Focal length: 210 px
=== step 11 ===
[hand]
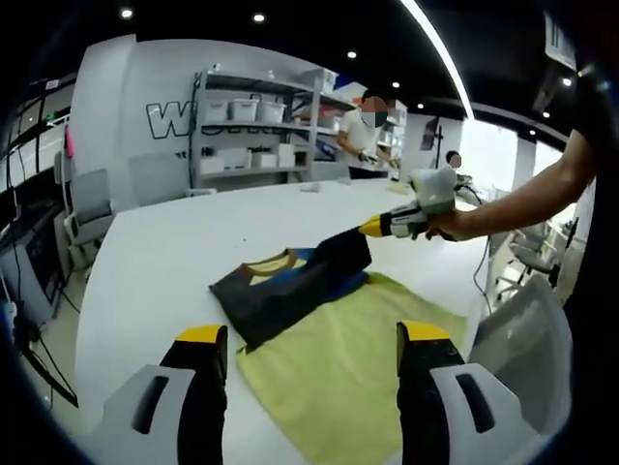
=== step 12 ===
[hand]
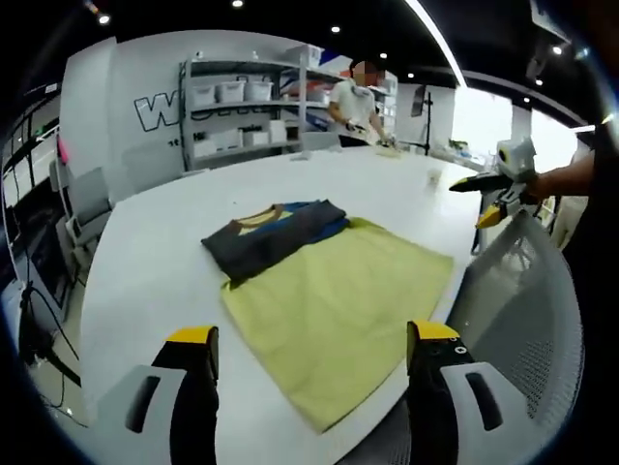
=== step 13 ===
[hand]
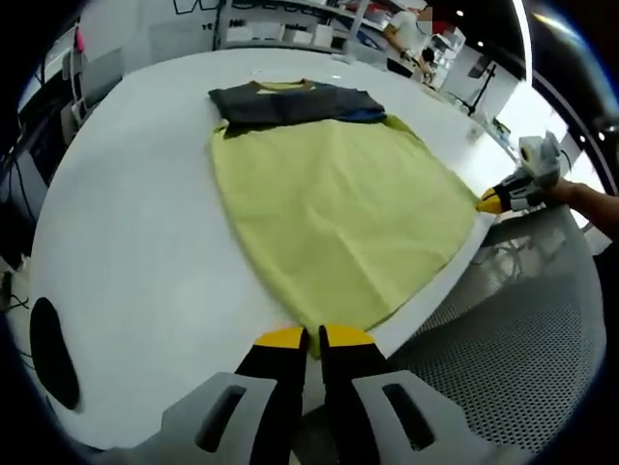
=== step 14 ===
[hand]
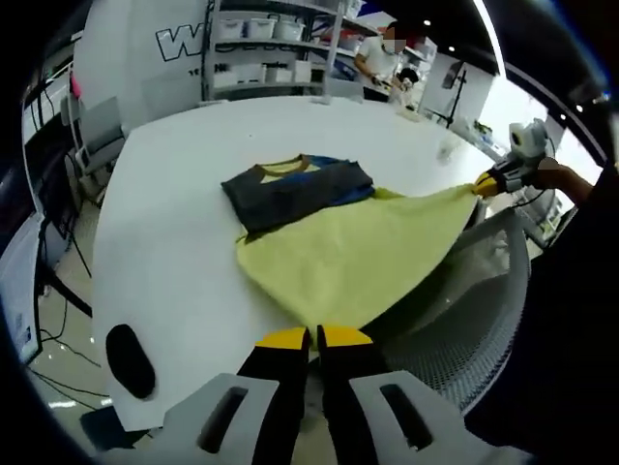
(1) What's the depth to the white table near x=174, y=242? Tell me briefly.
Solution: Its depth is about 0.282 meters.
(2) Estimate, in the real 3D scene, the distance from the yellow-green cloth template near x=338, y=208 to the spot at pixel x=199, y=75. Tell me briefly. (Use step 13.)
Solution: That's roughly 0.517 meters.
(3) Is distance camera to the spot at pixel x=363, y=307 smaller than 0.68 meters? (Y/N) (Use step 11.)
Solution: Y
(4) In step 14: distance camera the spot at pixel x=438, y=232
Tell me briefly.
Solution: That's 0.246 meters.
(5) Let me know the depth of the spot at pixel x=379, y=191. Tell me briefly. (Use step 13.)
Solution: 0.211 meters or so.
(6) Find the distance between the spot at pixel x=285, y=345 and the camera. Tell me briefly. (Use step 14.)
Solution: The camera is 0.087 meters from the spot at pixel x=285, y=345.
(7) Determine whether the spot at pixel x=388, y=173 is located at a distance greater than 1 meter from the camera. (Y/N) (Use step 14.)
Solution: N
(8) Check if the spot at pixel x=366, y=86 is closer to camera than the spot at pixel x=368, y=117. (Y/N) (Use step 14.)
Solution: N
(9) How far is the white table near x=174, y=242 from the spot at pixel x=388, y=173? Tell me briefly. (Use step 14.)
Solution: The distance is about 0.531 meters.
